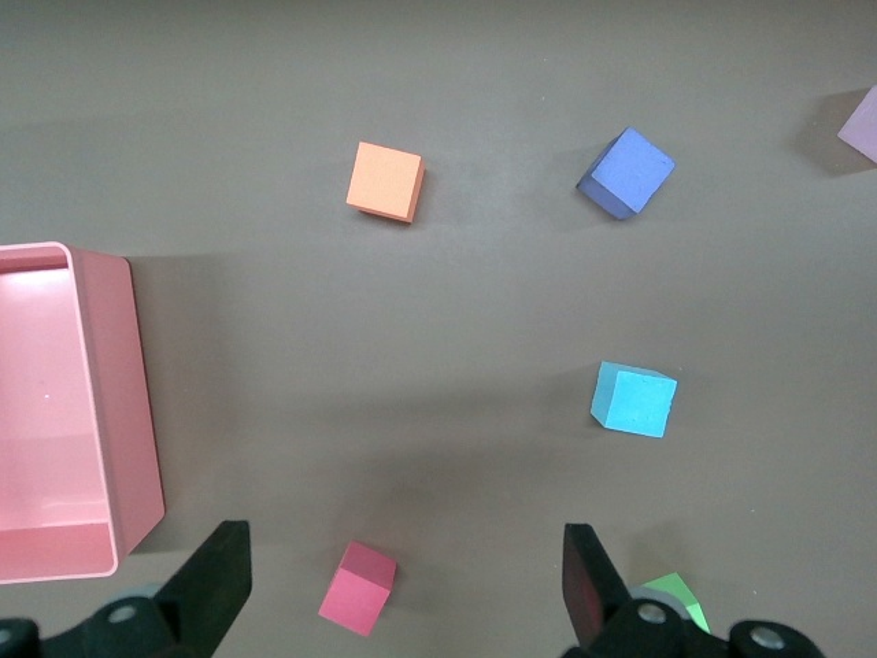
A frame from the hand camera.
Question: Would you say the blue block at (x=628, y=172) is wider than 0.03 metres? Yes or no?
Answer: Yes

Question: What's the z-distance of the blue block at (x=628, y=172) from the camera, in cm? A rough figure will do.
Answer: 50 centimetres

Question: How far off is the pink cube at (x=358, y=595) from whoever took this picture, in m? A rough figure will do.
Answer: 0.54 metres

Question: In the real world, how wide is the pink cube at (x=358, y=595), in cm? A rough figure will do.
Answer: 6 centimetres

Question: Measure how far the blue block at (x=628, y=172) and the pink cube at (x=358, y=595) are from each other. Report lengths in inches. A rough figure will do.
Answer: 20 inches

